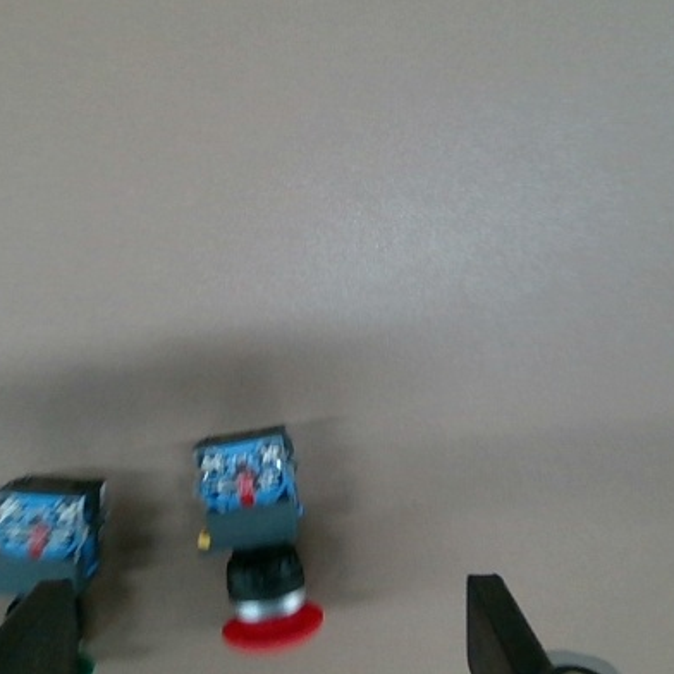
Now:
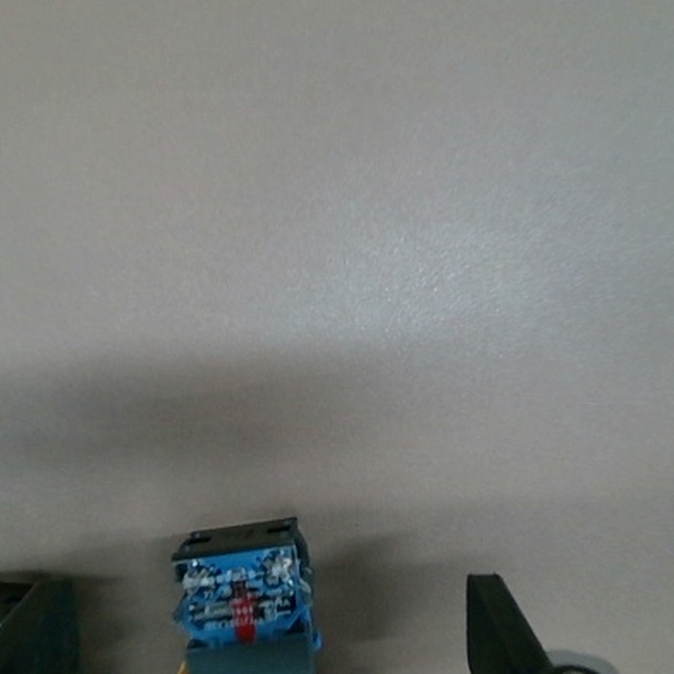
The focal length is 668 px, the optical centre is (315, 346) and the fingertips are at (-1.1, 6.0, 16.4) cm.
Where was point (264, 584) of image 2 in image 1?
[259, 465]
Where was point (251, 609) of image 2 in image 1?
[251, 484]
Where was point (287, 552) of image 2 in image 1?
[277, 442]
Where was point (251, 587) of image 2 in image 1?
[250, 468]
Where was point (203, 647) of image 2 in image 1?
[217, 513]
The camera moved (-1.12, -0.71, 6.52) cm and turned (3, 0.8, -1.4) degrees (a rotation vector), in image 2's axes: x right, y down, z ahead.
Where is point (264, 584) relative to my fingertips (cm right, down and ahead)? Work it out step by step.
Match in image 1: (259, 465)
Lens distortion: small
Without the rotation = (259, 465) rotated by (-3, -0.8, 1.4) degrees = (246, 500)
Disparity in y = 500 - 584 = -84 px
Pixels from centre = 500 - 346 = 154 px
Depth = (focal length * move down - pixels from centre * move ahead) / disparity = (668 * (-0.71) - 154 * 6.52) / (-84) = (-474.28 - 1004.08) / (-84) = -1478.36 / (-84) = 17.6 cm
Right of the camera = (x - centre x) * depth / focal length = (264 - 315) * 17.6 / 668 = -1.3 cm
Down from the camera = (y - centre y) * depth / focal length = (584 - 346) * 17.6 / 668 = 6.3 cm
Offset = (right, down, depth) - fingertips = (-1.3, 6.3, 17.6) - (-1.1, 6.0, 16.4) = (-0.2, 0.3, 1.2) cm
Is that point where the fingertips would close? maybe
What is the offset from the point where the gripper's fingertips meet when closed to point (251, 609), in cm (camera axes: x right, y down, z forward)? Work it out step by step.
Match in image 1: (251, 484)
Lens distortion: small
Without the rotation = (251, 484) rotated by (-3, -0.8, 1.4) degrees = (237, 519)
Disparity in y = 519 - 609 = -90 px
Pixels from centre = 519 - 346 = 173 px
Depth = (focal length * move down - pixels from centre * move ahead) / disparity = (668 * (-0.71) - 173 * 6.52) / (-90) = (-474.28 - 1127.96) / (-90) = -1602.24 / (-90) = 17.8 cm
Right of the camera = (x - centre x) * depth / focal length = (251 - 315) * 17.8 / 668 = -1.7 cm
Down from the camera = (y - centre y) * depth / focal length = (609 - 346) * 17.8 / 668 = 7.0 cm
Offset = (right, down, depth) - fingertips = (-1.7, 7.0, 17.8) - (-1.1, 6.0, 16.4) = (-0.6, 1.0, 1.4) cm
Is that point where the fingertips would close? maybe
